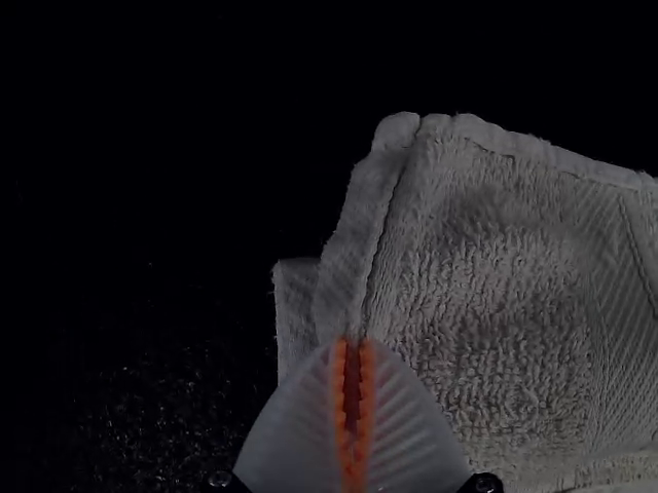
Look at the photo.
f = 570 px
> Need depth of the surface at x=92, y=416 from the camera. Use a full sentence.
Measured from the camera, the surface at x=92, y=416 is 15.4 cm away.
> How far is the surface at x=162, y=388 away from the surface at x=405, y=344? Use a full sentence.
The Euclidean distance from the surface at x=162, y=388 to the surface at x=405, y=344 measures 7.5 cm.
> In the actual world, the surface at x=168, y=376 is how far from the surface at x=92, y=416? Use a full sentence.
From the surface at x=168, y=376 to the surface at x=92, y=416 it is 3.2 cm.
